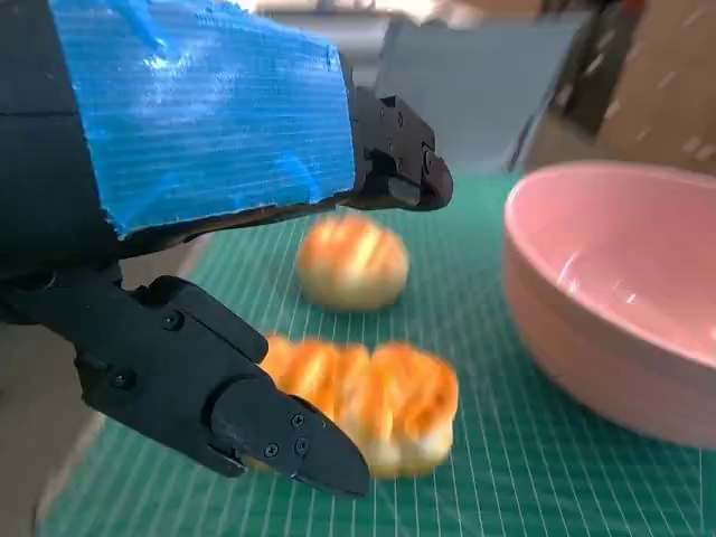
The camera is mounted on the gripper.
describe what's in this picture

A black gripper reaches over a gridded work surface with two blurry bread-like items on it and a large bowl at the right.

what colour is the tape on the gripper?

The tape on the gripper is blue.

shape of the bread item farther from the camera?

Round, like a small bun.

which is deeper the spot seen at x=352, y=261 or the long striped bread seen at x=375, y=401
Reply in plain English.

It would be the spot seen at x=352, y=261.

